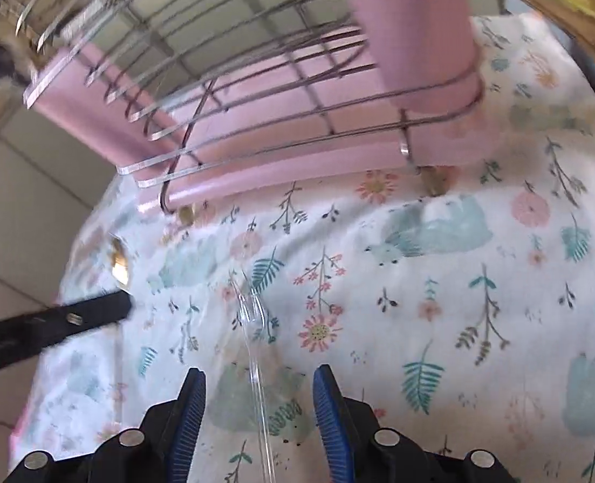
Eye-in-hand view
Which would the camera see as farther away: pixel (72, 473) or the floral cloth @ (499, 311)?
floral cloth @ (499, 311)

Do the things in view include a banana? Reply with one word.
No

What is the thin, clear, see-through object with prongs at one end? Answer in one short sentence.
It looks like a clear plastic fork.

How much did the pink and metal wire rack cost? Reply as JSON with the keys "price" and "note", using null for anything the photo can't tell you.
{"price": null, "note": "The photo does not show what the rack cost."}

